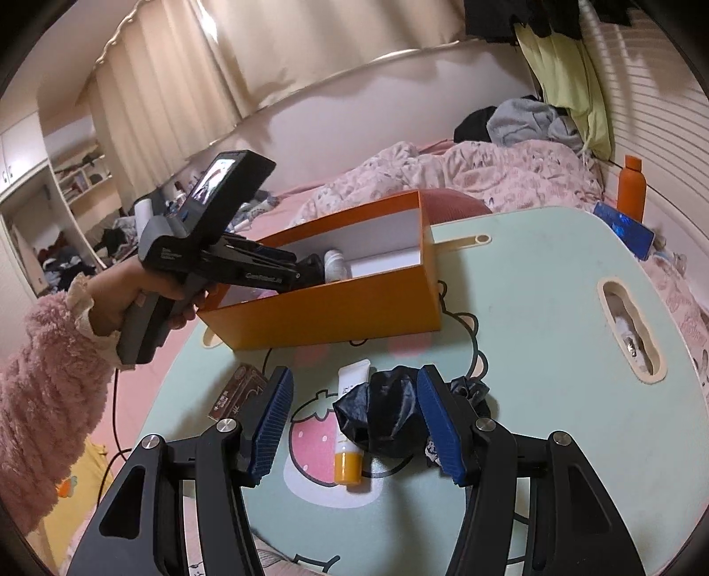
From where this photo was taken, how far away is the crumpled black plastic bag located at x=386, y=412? 13.4cm.
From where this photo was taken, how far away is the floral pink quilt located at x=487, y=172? 71.1cm.
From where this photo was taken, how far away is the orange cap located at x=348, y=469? 13.8cm.
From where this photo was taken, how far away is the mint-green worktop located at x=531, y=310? 18.3cm.
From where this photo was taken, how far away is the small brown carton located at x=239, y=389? 18.8cm.
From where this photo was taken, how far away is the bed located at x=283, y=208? 136.2cm.
